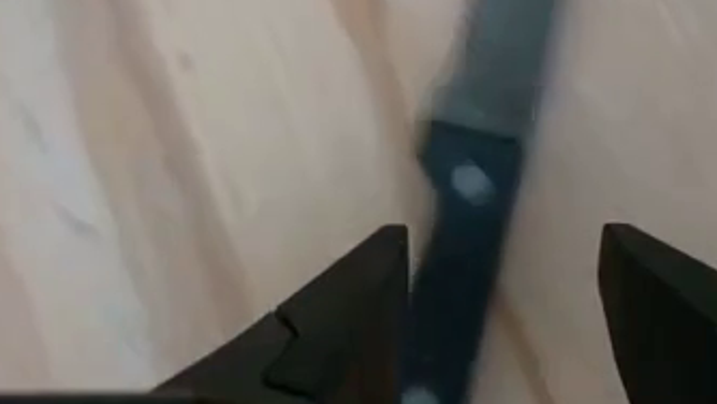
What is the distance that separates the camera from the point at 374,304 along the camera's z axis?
3.10 inches

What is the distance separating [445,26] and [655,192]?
0.052 meters

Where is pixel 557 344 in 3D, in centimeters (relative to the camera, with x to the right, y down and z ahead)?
(3.9, 2.7, 13.4)

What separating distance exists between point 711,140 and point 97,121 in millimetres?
127

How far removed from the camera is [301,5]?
0.469ft

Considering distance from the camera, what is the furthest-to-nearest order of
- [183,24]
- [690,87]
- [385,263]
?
[183,24]
[690,87]
[385,263]

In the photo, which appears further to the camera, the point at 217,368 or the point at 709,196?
the point at 709,196

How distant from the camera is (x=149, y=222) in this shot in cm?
15.4

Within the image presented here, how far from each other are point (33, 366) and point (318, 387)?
123 mm

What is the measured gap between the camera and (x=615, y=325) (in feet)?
0.319

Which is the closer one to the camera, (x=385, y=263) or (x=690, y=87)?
(x=385, y=263)

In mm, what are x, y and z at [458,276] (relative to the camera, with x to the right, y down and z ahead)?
(19, 14, 133)

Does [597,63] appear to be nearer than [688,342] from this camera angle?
No

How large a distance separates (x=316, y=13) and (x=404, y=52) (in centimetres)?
2.0

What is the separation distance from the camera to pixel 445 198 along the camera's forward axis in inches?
5.25

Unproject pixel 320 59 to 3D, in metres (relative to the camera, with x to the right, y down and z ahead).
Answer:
(-0.007, -0.030, 0.143)

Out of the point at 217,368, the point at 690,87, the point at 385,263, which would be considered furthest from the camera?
the point at 690,87

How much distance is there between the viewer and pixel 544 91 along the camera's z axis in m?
0.132

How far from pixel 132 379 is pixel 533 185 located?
0.308ft

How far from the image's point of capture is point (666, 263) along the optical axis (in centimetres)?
8.5

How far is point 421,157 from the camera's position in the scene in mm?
135

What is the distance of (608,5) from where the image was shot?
0.420 ft

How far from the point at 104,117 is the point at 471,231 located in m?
0.083
